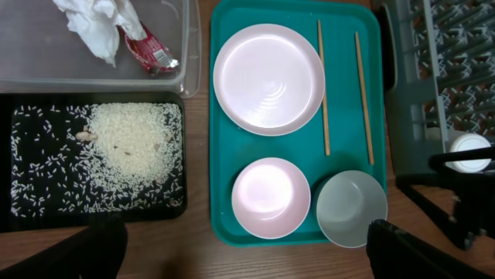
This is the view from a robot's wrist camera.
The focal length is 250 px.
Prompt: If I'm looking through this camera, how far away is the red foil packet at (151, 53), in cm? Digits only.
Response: 39.2

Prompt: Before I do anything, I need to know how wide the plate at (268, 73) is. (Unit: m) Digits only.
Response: 0.185

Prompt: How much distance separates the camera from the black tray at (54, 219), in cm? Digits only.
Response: 37.0

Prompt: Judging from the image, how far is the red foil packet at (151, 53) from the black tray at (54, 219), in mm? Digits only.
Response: 289

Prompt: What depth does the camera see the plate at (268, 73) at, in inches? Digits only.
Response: 16.8

